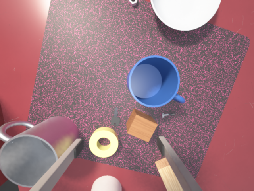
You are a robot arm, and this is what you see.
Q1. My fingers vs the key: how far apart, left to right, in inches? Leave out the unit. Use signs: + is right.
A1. -0.7

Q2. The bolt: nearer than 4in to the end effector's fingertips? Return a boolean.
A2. false

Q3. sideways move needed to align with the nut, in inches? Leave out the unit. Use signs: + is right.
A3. 0.8

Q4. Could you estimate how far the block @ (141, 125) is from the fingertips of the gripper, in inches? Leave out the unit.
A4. 3.5

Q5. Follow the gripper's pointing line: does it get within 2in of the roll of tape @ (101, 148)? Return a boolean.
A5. false

